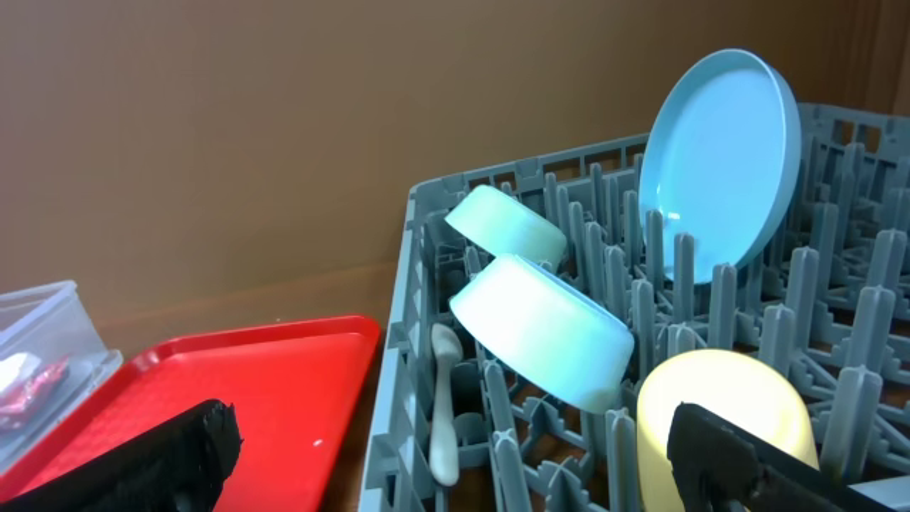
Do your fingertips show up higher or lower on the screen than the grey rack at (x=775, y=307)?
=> lower
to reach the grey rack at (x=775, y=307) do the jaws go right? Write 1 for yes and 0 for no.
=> 1
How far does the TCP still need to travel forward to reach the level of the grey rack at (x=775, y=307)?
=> roughly 140 mm
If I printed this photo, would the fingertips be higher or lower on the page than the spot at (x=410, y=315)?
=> lower
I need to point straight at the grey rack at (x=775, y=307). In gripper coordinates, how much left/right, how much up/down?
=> 173 mm to the right and 56 mm down
